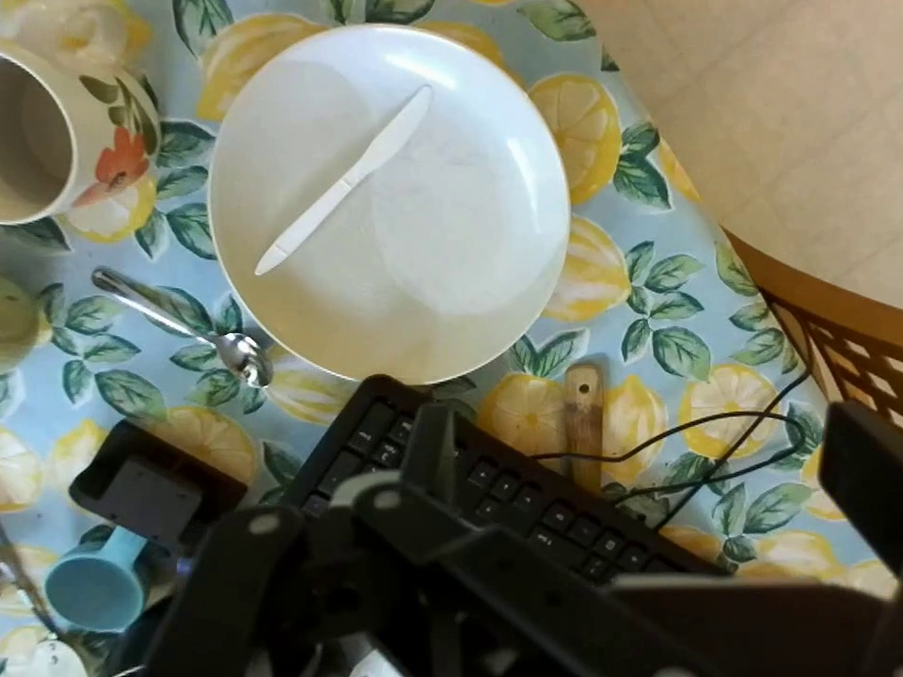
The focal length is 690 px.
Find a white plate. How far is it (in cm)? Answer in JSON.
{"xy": [480, 226], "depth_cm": 44.3}
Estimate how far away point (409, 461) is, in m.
0.128
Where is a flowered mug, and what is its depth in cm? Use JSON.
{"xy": [118, 141], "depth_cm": 36.3}
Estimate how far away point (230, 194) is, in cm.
41.1
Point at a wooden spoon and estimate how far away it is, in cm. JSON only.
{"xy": [584, 414], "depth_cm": 49.4}
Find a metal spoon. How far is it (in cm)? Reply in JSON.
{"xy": [179, 324], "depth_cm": 45.9}
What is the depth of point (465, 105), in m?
0.410
